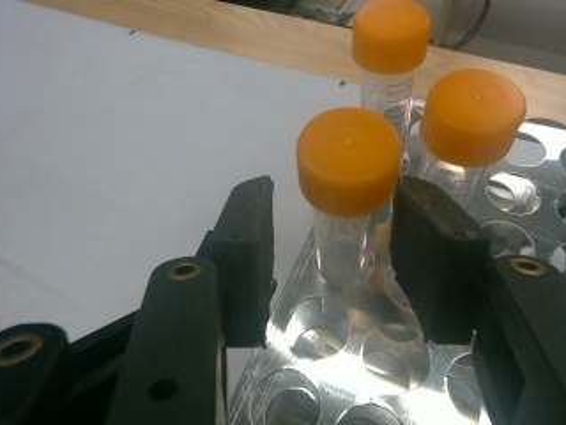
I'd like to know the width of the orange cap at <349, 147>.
19 mm
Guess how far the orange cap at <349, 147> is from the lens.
74 mm
